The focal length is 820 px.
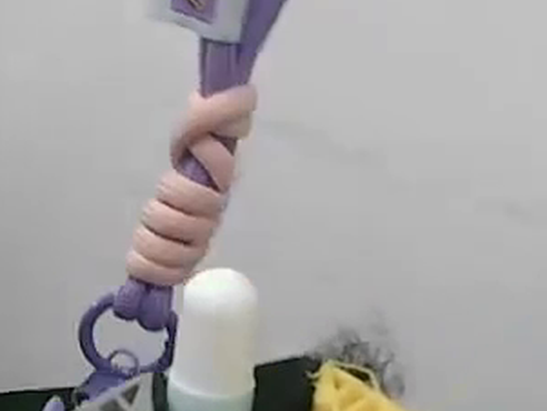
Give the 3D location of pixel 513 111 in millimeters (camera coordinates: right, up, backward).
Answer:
(205, 81, -720)

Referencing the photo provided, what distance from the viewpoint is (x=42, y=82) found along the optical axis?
3.957 feet

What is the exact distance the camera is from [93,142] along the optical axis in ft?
3.71

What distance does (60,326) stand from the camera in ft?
3.75

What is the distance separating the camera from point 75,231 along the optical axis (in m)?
1.14

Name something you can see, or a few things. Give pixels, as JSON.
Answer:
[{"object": "pink coil", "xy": [189, 204]}]

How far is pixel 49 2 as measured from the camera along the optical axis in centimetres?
120.6

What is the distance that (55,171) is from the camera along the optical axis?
3.871 ft

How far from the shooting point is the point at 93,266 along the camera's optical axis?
3.646 feet

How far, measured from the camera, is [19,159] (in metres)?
1.23
